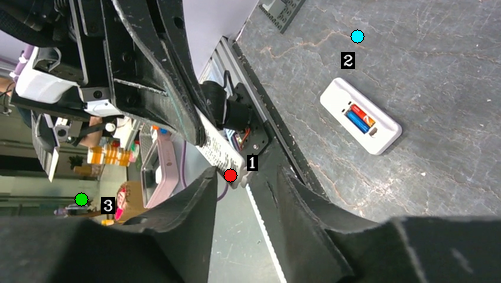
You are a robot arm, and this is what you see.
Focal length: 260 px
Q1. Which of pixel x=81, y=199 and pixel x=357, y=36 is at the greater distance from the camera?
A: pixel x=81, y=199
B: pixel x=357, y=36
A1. A

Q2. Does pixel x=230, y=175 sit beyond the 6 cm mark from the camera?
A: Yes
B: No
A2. A

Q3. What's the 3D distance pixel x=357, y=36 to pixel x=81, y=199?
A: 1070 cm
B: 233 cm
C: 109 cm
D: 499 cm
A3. D

